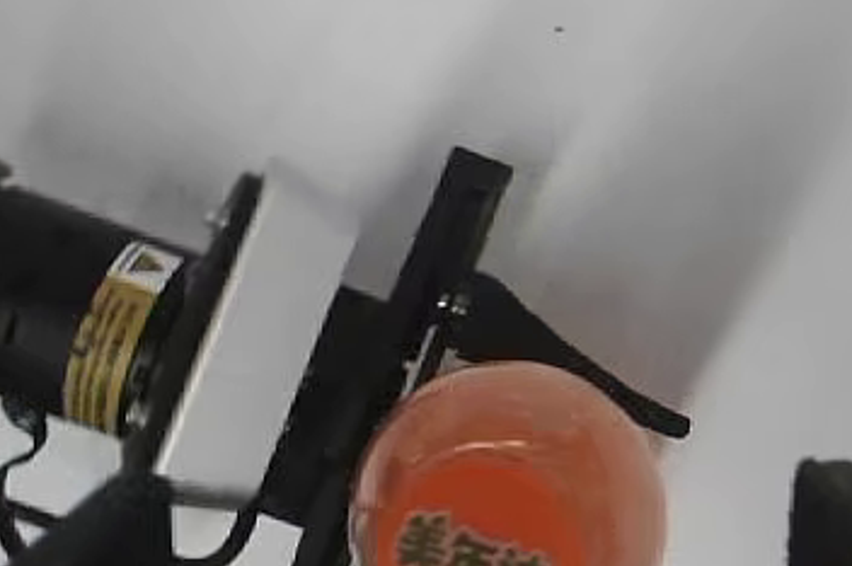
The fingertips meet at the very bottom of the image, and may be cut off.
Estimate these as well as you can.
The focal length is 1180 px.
The cap at (487, 557) lies roughly 0.044 m from the fingertips.
